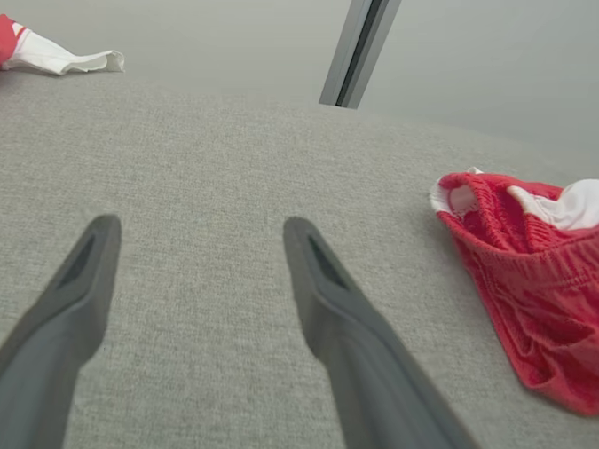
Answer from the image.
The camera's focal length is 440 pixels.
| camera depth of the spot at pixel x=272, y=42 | 66.7 centimeters |
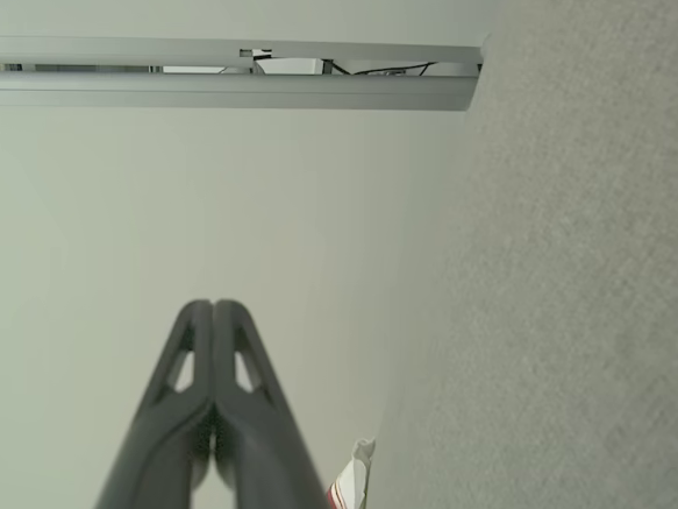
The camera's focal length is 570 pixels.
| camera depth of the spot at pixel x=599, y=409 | 22.1 centimeters |
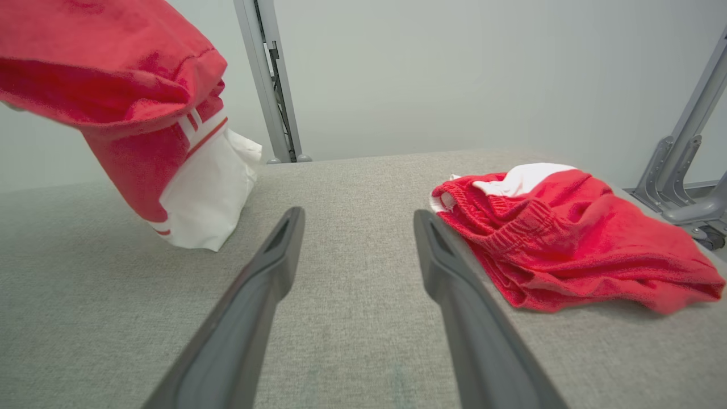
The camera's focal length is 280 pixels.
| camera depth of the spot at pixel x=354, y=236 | 24.6 centimeters |
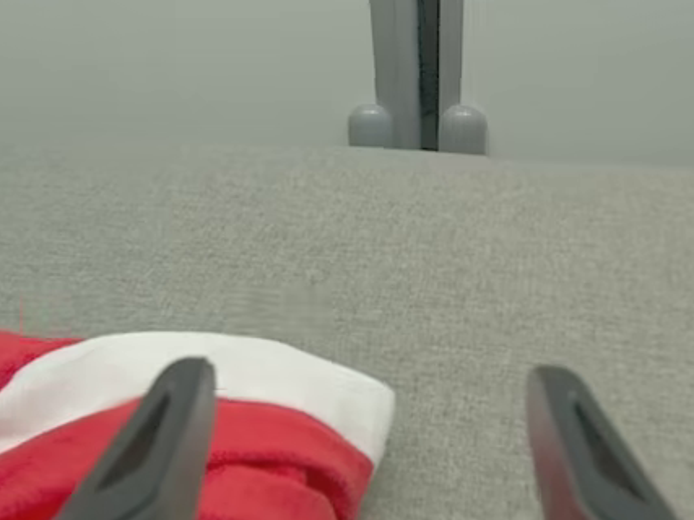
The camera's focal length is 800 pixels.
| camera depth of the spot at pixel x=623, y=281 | 28.0 centimeters |
